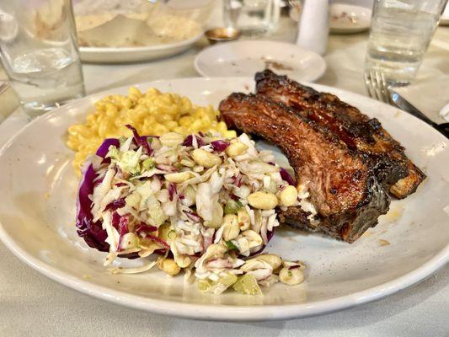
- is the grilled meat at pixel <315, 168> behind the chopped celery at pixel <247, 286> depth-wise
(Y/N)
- Y
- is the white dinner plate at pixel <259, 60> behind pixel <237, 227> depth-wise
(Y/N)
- Y
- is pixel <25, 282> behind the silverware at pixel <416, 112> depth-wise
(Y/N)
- N
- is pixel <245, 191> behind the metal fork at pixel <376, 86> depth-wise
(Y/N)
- N
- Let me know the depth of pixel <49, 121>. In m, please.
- About 0.563m
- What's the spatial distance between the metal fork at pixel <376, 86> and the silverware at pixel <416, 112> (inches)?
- About 3.0in
